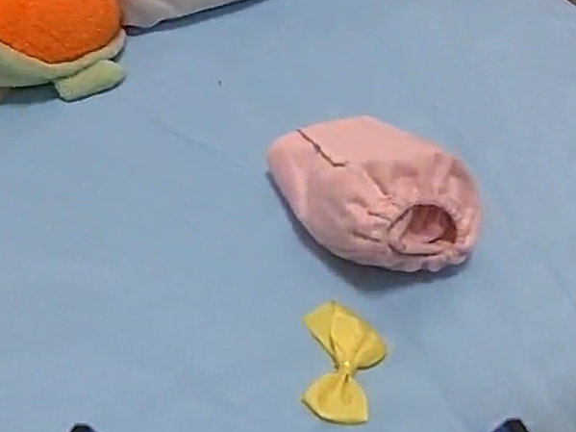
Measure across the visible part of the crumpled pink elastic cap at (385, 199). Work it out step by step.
True size ≈ 14.3 cm
Edges: (268, 151), (477, 238)
Size in pixels = √((477 − 268)² + (238 − 151)²) = 226 px
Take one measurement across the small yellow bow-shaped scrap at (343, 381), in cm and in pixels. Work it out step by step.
True size ≈ 6.6 cm
Edges: (342, 424), (346, 308)
Size in pixels = √((346 − 342)² + (424 − 308)²) = 116 px
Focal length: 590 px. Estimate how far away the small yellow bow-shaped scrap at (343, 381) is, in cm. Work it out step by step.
Depth = focal length × true size ÷ size in pixels = 590 × 6.6 ÷ 116 = 33.6 cm
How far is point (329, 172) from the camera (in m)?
0.335
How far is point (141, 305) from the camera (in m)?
0.339
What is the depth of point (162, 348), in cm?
32.3
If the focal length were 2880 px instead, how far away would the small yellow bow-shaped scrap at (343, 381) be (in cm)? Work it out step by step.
Depth = focal length × true size ÷ size in pixels = 2880 × 6.6 ÷ 116 = 163.9 cm
